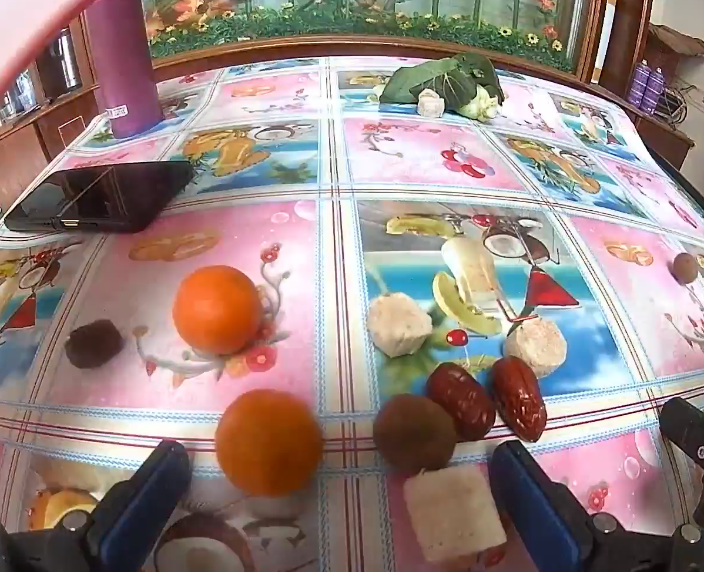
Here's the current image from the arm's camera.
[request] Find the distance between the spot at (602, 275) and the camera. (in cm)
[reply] 17.8
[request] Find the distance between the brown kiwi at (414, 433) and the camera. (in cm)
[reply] 9.4
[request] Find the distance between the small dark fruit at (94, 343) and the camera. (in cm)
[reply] 13.1
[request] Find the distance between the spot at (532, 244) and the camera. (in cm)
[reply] 19.0
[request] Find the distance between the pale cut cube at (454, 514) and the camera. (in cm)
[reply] 7.5
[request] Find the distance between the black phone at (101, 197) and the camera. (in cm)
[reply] 20.5
